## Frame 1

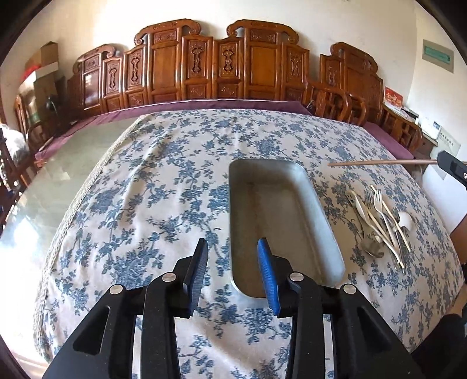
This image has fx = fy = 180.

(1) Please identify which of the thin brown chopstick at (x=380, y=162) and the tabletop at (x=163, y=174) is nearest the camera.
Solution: the tabletop
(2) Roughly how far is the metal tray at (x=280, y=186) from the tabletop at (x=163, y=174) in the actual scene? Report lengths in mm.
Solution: about 225 millimeters
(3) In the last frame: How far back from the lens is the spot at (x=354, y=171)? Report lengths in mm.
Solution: about 382 millimeters
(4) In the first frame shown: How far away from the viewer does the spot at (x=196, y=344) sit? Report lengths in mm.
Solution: about 135 millimeters
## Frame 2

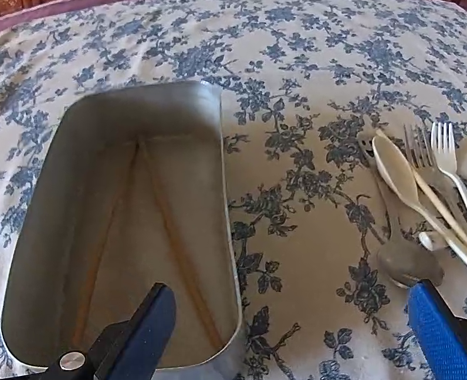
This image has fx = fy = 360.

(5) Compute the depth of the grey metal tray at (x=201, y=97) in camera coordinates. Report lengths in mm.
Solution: about 276 millimeters
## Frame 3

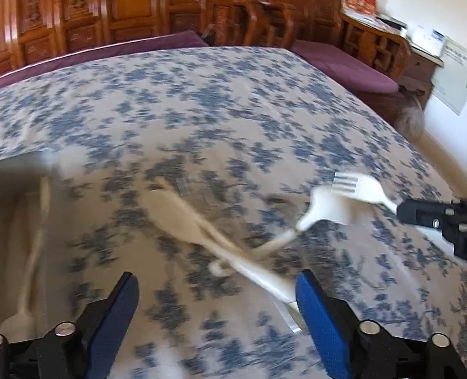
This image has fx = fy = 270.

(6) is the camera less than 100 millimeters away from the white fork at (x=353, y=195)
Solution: no
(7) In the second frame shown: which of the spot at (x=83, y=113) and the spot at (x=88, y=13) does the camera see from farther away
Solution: the spot at (x=88, y=13)
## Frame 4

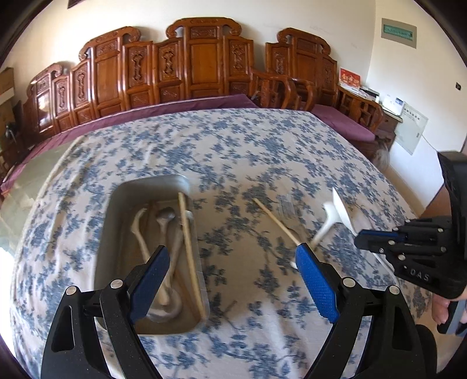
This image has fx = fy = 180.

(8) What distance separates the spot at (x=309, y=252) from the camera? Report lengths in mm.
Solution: about 102 millimeters
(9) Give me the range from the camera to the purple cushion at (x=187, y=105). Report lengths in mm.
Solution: about 964 millimeters
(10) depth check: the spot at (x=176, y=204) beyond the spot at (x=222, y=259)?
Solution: yes
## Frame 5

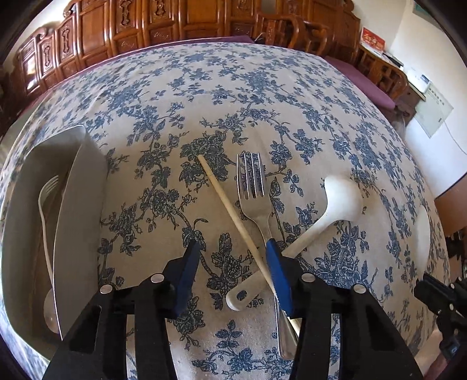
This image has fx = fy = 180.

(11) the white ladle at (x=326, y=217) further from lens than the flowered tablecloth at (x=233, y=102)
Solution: no
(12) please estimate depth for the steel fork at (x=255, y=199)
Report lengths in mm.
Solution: about 156 millimeters
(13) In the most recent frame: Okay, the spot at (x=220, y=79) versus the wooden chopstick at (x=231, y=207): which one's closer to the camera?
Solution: the wooden chopstick at (x=231, y=207)
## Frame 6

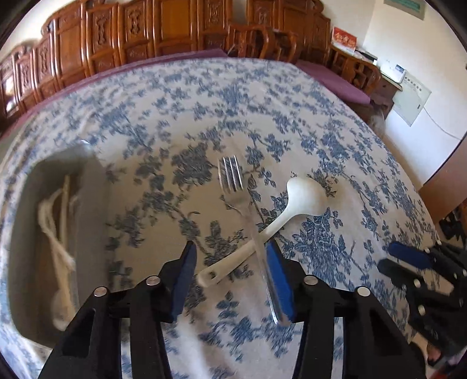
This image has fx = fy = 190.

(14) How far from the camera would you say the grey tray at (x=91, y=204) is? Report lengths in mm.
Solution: about 135 millimeters
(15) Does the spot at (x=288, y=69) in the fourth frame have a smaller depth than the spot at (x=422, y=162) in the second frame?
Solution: no
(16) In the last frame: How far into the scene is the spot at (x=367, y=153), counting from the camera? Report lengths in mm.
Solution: about 285 millimeters
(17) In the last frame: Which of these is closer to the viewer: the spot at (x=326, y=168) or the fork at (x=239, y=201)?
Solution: the fork at (x=239, y=201)
